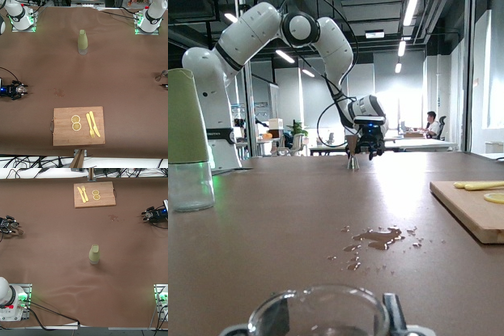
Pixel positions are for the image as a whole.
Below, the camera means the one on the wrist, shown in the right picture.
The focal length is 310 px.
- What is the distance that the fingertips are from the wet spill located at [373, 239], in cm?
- 20.9 cm.
